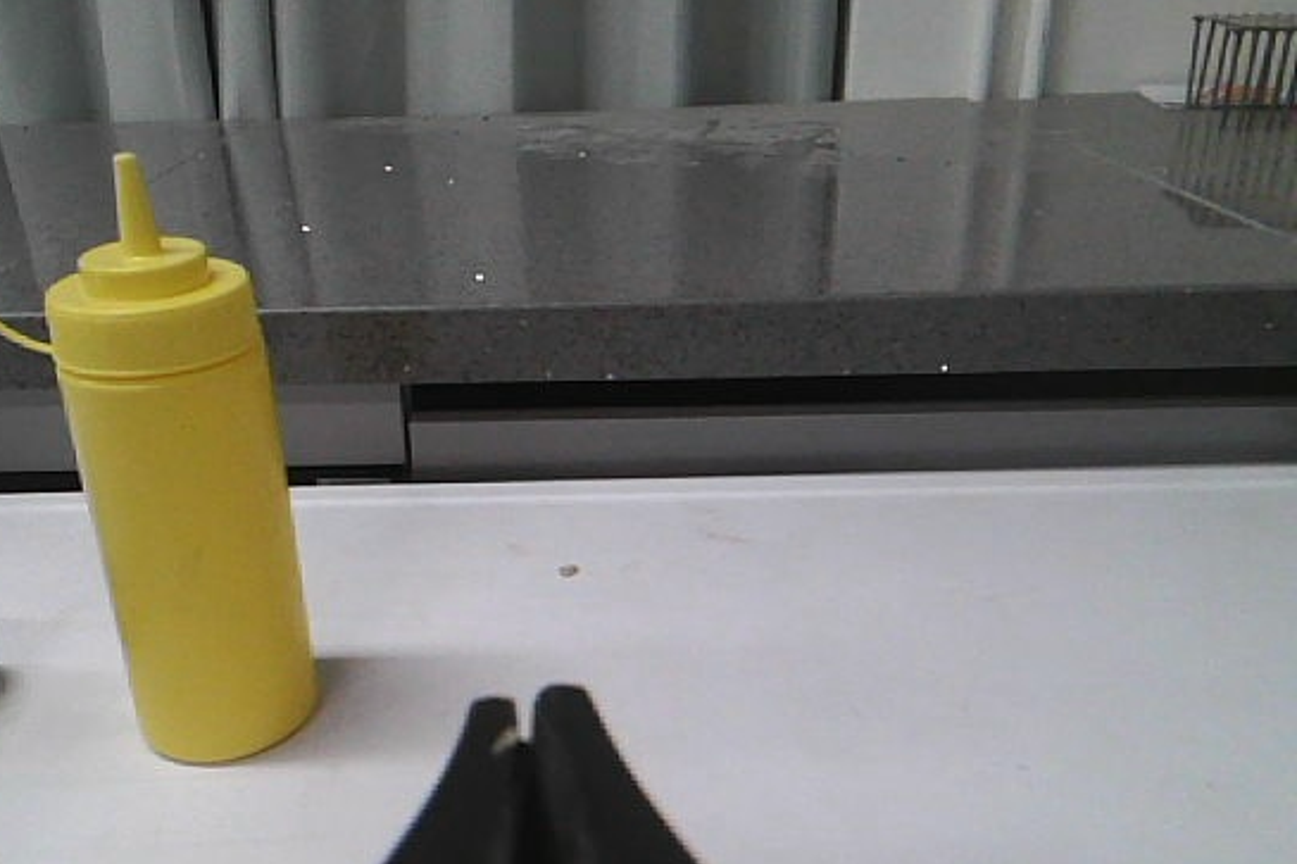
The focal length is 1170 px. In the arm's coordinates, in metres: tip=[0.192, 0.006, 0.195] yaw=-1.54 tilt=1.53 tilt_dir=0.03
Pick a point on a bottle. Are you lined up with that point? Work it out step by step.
Bottle: pixel (163, 370)
Where the gripper would land if lowered straight down: below the picture
Gap right in the picture ≈ -0.112 m
Gap up in the picture ≈ 0.227 m
Picture right, in the arm's axes = (cos(yaw), sin(yaw)) = (cos(-1.54), sin(-1.54)) = (0.031, -1.000)
Picture up, in the arm's axes = (-sin(yaw), cos(yaw)) = (1.000, 0.031)
Move = gap right · picture right + gap up · picture up = -0.112 · (0.031, -1.000) + 0.227 · (1.000, 0.031) = (0.224, 0.119) m
Target = tip + move = (0.192, 0.006) + (0.224, 0.119) = (0.416, 0.125) m
Length of the move = √(0.224² + 0.119²) = 0.254 m
Lined up (within 0.02 m)? 0.254 ≥ 0.02, so no
